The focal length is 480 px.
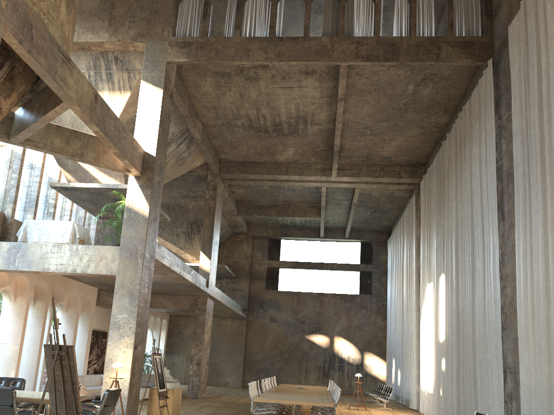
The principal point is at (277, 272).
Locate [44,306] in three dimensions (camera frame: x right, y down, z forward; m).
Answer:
(-7.16, 1.08, 14.62)

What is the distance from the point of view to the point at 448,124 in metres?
15.2

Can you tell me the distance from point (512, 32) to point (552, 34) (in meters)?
1.94

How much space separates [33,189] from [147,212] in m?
5.34

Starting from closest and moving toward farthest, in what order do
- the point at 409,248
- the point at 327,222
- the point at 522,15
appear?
1. the point at 522,15
2. the point at 409,248
3. the point at 327,222

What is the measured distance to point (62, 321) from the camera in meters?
16.5

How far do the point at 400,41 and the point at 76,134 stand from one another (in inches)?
314

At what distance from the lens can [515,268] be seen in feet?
31.1

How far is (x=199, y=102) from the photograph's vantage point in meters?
14.9

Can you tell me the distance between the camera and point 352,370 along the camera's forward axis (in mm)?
26454

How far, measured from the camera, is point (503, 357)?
389 inches

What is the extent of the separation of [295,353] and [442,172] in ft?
48.7

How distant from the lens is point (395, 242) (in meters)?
24.0

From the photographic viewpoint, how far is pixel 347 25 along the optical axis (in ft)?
40.0

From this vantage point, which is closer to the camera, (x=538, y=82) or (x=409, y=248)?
(x=538, y=82)

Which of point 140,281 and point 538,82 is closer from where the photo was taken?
point 538,82

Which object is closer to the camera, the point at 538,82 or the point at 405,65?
the point at 538,82

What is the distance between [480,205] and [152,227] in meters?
7.82

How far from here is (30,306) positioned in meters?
14.7

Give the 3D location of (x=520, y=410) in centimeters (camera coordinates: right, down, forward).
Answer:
(460, 263, 898)

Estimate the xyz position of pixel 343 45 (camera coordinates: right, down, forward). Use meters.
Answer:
(1.63, -5.58, 11.69)

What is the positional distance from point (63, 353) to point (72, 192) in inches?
389

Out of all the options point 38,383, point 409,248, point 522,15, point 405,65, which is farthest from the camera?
point 409,248
